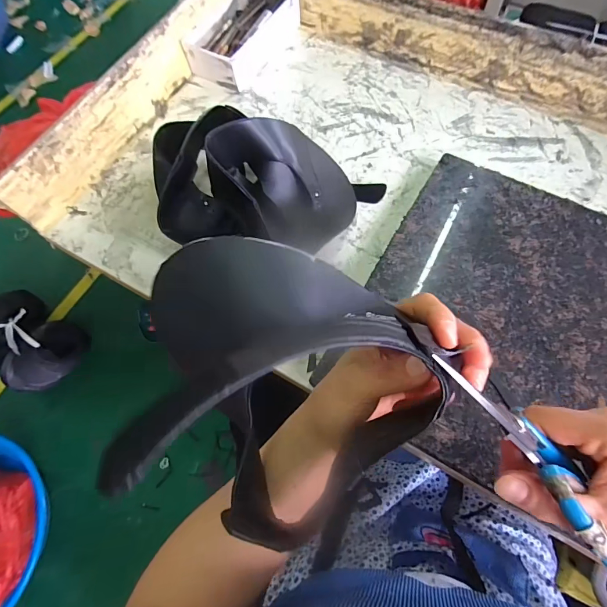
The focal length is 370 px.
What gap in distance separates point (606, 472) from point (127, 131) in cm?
68.1

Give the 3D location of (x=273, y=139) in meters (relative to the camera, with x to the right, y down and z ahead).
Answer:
(-0.035, -0.196, 0.445)

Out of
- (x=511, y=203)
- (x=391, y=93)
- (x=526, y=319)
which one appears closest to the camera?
(x=526, y=319)

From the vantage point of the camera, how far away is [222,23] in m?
0.639

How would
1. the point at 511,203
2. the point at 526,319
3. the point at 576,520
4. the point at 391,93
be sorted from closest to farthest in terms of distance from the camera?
the point at 576,520, the point at 526,319, the point at 511,203, the point at 391,93

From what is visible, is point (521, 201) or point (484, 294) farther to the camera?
point (521, 201)

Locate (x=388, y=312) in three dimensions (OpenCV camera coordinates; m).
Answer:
(0.054, 0.006, 0.229)

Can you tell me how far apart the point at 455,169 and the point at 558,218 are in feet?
0.455

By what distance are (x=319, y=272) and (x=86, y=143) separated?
482 millimetres

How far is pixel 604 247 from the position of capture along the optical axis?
422 mm

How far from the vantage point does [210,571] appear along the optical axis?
0.270 meters

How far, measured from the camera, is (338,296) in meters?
0.230

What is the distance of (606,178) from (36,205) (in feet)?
2.522

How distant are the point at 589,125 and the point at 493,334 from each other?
38.2 centimetres

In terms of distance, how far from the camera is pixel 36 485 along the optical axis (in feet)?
3.611

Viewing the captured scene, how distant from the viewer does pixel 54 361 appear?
1.240m

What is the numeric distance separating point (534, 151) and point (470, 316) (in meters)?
0.292

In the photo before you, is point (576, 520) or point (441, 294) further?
point (441, 294)

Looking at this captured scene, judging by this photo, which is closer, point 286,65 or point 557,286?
point 557,286

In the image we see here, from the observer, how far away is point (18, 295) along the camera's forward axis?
141.6cm

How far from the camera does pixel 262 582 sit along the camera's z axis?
0.906 feet

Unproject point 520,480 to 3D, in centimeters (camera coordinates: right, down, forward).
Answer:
(12.0, 9.7, 19.6)

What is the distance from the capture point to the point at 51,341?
1239mm
